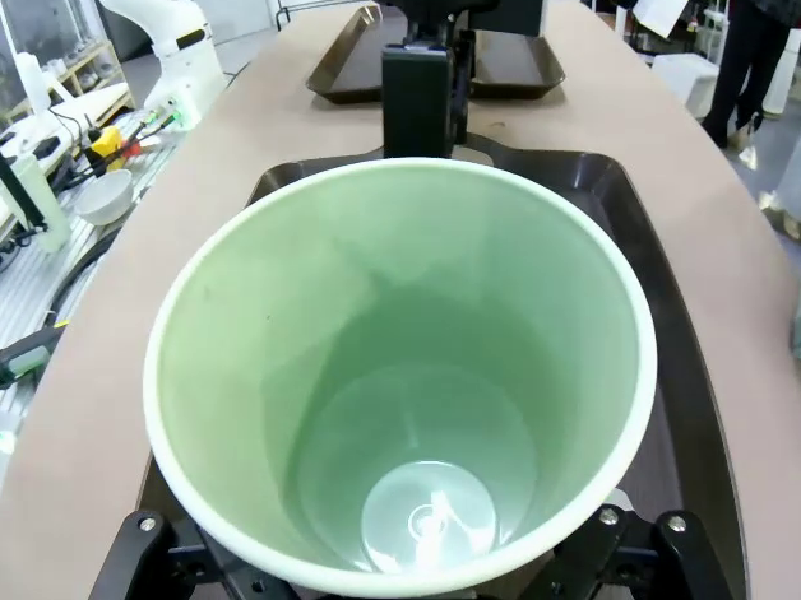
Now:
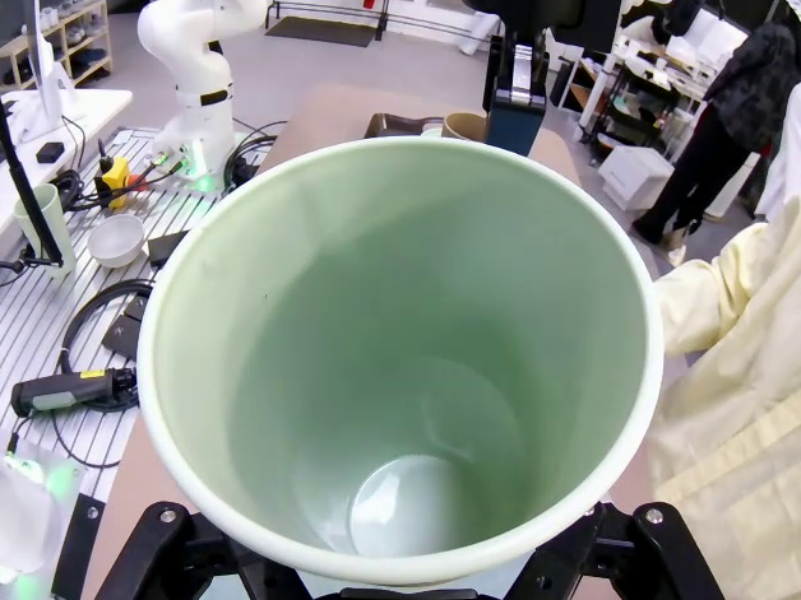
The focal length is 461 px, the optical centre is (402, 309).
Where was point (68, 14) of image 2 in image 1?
[75, 62]
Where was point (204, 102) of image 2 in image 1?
[182, 45]
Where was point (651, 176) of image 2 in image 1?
[699, 78]
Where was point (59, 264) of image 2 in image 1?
[43, 227]
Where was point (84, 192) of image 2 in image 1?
[79, 169]
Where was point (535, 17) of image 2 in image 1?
moved
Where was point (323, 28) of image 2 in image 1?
hidden
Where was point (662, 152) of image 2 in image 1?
[705, 59]
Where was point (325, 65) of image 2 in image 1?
hidden
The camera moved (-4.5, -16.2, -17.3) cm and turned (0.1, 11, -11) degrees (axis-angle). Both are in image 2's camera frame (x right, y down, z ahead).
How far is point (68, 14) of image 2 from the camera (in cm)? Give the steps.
In image 1: (75, 62)
Lens distortion: too large to triangulate
Depth by eye ≈ 196.7 cm
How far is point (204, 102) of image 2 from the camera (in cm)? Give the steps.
In image 1: (182, 45)
Lens distortion: too large to triangulate
Depth by eye ≈ 77.3 cm
